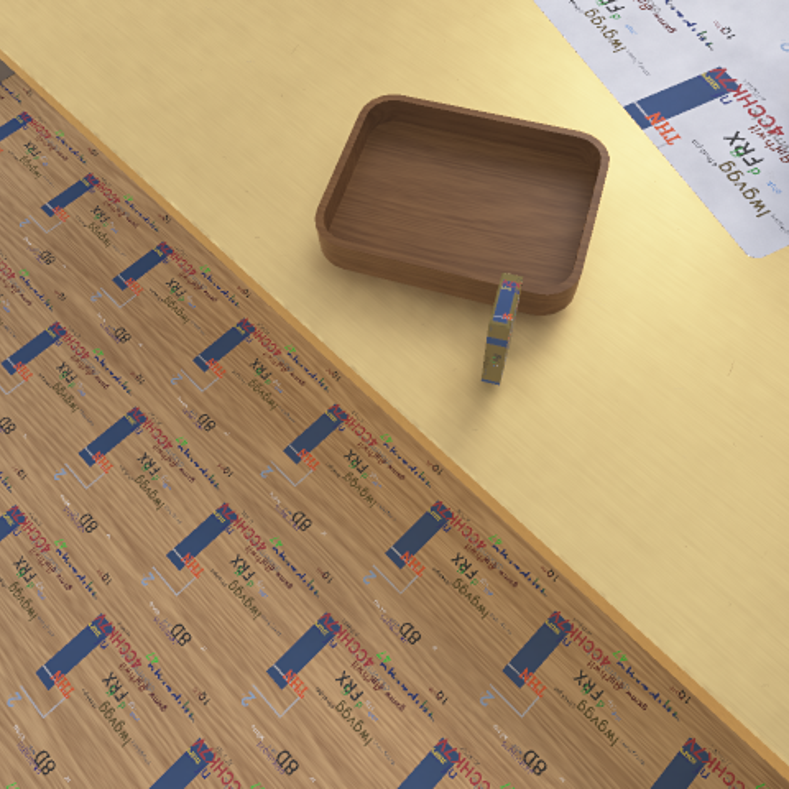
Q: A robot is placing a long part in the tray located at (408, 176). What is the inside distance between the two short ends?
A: approximately 7.2 inches
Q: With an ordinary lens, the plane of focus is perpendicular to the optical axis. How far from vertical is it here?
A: approximately 65°
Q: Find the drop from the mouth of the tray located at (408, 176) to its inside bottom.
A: approximately 0.9 inches
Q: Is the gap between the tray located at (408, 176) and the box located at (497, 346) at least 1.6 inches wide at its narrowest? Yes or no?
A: no
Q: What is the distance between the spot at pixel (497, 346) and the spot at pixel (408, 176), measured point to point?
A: approximately 7.5 inches
